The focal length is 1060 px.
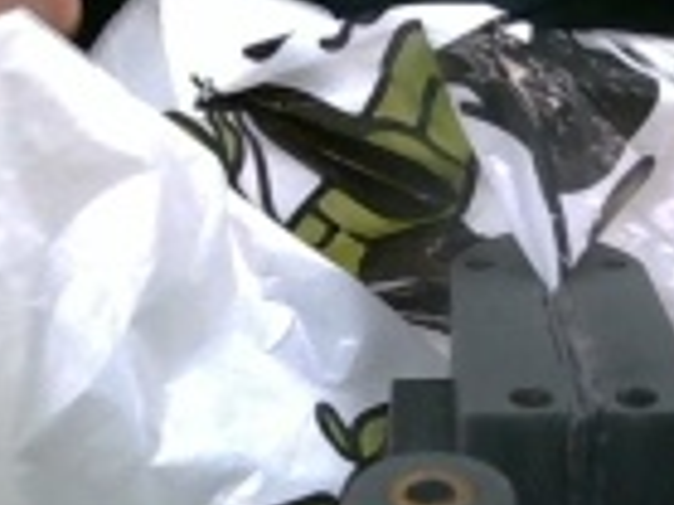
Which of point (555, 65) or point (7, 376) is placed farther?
point (555, 65)

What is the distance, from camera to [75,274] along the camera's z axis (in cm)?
13.2

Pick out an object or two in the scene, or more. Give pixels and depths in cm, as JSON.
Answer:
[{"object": "bag", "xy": [21, 308], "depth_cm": 13.1}]

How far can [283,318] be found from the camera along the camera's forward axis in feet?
0.432

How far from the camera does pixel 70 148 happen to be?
0.139m

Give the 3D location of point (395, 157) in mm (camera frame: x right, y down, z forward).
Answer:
(9, -13, 150)

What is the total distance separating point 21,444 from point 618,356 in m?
0.072

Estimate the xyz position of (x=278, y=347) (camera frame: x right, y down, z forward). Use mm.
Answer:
(-7, 12, 130)

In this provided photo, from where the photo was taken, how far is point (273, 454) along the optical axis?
12.2cm

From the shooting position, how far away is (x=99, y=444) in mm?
125

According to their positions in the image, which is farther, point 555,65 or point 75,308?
point 555,65

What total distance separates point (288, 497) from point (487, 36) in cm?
7.5

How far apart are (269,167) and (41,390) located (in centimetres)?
4.5

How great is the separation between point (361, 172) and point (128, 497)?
0.179ft

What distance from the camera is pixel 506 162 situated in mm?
143

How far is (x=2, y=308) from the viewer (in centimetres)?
13.1

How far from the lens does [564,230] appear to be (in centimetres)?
13.3
